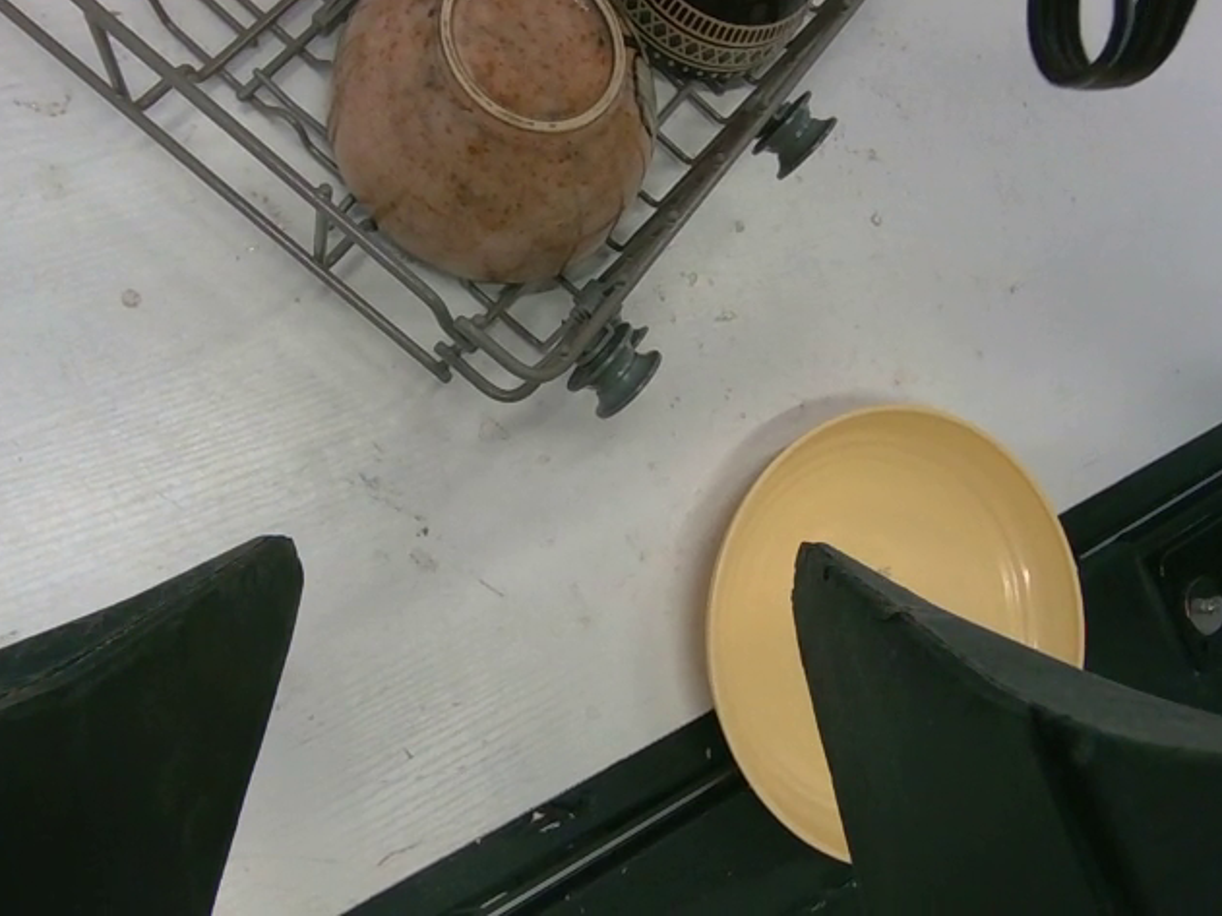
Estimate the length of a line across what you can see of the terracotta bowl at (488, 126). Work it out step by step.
Actual span: about 11.7 cm
Edges: (330, 134), (651, 134)
Apparent span = 651 - 330 = 321 px
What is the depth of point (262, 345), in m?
0.32
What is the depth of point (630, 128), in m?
0.30
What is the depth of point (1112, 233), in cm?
46.8
